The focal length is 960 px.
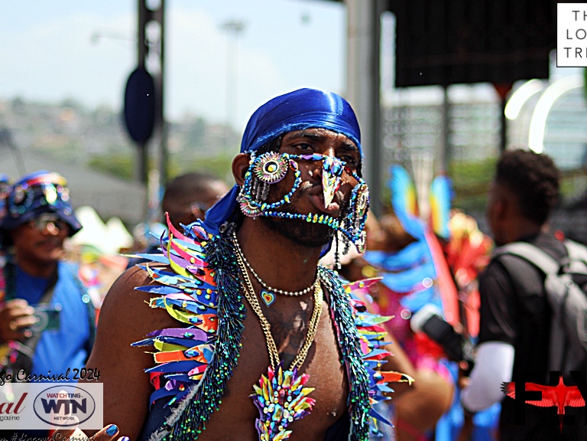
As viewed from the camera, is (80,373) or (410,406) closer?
(80,373)

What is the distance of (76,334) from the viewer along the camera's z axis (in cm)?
454

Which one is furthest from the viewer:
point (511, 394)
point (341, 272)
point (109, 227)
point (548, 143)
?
point (548, 143)

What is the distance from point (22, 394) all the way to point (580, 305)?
90.7 inches

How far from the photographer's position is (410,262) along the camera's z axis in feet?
23.0

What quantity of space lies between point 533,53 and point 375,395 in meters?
11.3

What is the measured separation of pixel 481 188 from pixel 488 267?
13.1 metres

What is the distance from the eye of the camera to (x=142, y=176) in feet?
40.7

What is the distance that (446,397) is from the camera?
618 centimetres

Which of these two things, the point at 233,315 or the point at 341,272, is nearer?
the point at 233,315

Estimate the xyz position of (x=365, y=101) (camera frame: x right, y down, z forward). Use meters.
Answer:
(0.68, -1.11, 8.97)

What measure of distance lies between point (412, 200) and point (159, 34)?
17.2 feet

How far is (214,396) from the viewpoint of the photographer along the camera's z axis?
257cm

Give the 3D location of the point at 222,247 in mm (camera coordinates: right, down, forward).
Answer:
(-207, 79, 2792)

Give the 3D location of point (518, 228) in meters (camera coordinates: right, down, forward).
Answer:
(1.03, 0.04, 4.42)

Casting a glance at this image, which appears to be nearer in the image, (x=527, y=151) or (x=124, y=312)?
(x=124, y=312)

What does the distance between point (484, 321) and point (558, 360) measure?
35 cm

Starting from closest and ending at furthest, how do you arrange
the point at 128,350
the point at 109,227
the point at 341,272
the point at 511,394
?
the point at 128,350, the point at 511,394, the point at 341,272, the point at 109,227

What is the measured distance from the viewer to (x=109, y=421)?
96.7 inches

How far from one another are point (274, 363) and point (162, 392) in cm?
34

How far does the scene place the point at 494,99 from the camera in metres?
16.8

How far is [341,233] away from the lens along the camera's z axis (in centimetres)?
283

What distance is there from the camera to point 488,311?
4135 mm
